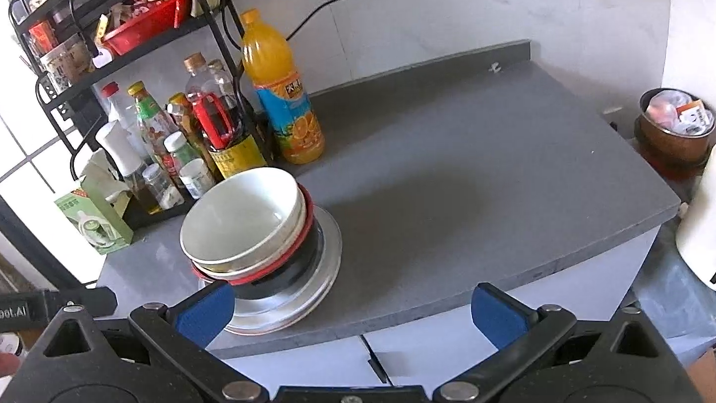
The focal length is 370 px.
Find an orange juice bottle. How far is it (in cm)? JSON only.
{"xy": [268, 58], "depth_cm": 54.0}
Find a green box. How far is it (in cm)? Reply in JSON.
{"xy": [97, 220], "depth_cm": 59.9}
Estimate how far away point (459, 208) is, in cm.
52.6
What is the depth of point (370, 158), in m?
0.653
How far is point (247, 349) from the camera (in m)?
0.459
